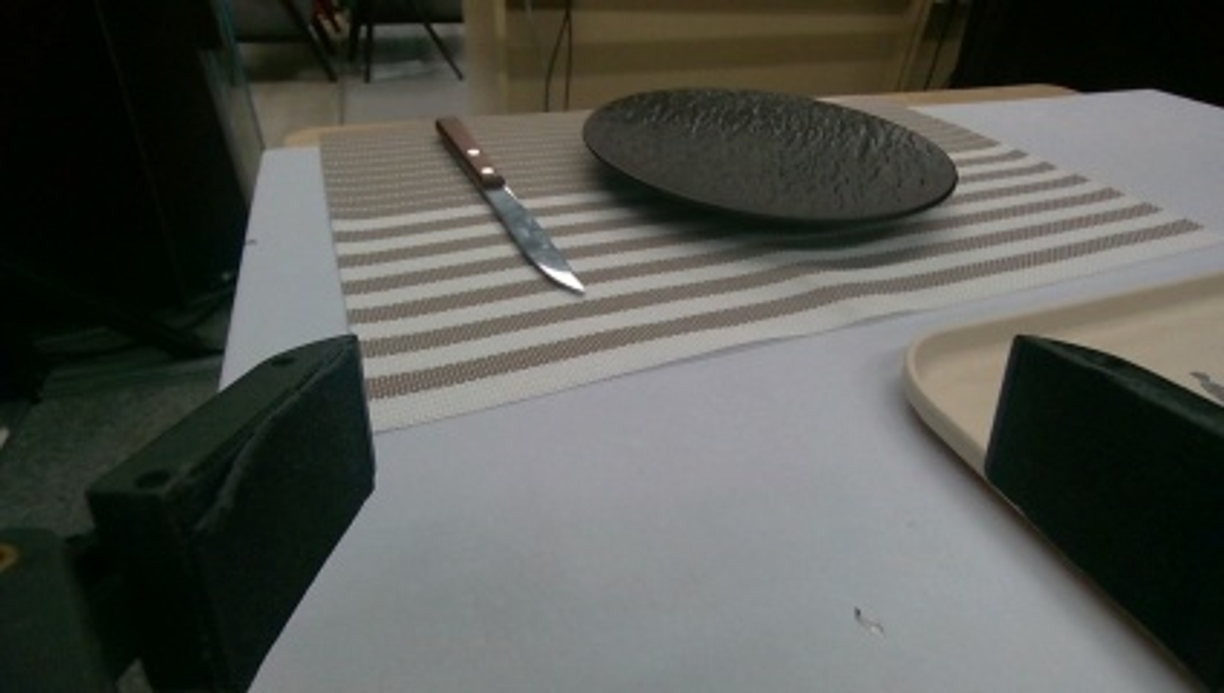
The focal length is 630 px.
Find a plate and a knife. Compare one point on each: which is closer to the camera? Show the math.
Plate: at (769, 154), depth: about 38.3 cm
Knife: at (509, 209), depth: about 30.9 cm
Compare the depths: 30.9 < 38.3
Answer: knife
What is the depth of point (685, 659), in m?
0.142
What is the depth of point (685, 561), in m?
0.162
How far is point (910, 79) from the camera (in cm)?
183.9
